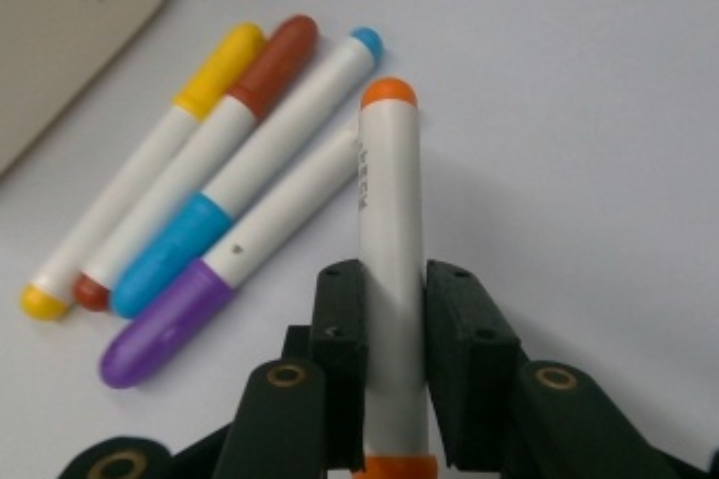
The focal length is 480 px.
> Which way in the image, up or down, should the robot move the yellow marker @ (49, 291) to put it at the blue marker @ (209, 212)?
up
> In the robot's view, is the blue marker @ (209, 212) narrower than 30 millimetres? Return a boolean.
true
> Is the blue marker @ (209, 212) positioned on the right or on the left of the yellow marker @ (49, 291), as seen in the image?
right
